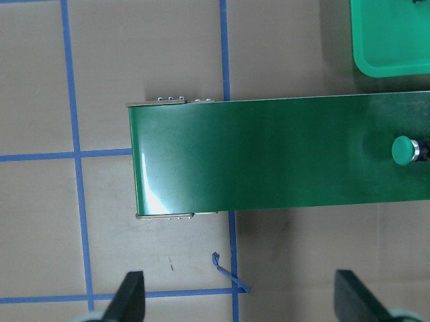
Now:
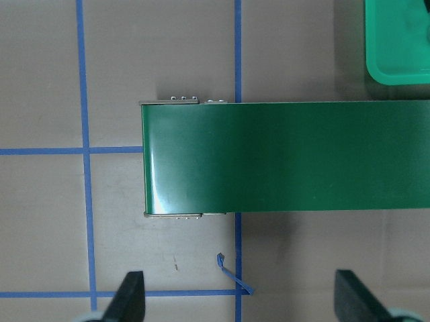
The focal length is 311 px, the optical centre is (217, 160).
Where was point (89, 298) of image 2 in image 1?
[86, 302]
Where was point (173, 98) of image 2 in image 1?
[159, 99]
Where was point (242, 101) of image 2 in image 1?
[230, 99]
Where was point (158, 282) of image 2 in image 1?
[154, 283]
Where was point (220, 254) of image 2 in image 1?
[214, 253]
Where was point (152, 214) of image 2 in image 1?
[143, 215]
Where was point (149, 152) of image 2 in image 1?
[138, 154]
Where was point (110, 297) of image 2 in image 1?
[107, 299]
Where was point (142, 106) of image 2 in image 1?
[129, 108]
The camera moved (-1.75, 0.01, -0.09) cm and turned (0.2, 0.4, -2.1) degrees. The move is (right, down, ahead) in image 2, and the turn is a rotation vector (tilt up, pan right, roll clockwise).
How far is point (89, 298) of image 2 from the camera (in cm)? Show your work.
Match in image 1: (86, 302)
Lens distortion: small
Corrected for the turn = (86, 302) rotated by (-0.2, -0.4, 2.1) degrees = (78, 299)
Disparity in x = 78 - 89 = -11 px
Pixels from centre = 78 - 217 = -139 px
Depth = (focal length * move right - pixels from centre * move ahead) / disparity = (311 * (-1.75) - (-139) * (-0.09)) / (-11) = (-544.25 - 12.51) / (-11) = -556.76 / (-11) = 50.6 cm
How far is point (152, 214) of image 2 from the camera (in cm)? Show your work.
Match in image 1: (143, 215)
Lens distortion: small
Corrected for the turn = (143, 215) rotated by (-0.2, -0.4, 2.1) degrees = (139, 213)
Disparity in x = 139 - 152 = -13 px
Pixels from centre = 139 - 217 = -78 px
Depth = (focal length * move right - pixels from centre * move ahead) / disparity = (311 * (-1.75) - (-78) * (-0.09)) / (-13) = (-544.25 - 7.02) / (-13) = -551.27 / (-13) = 42.4 cm
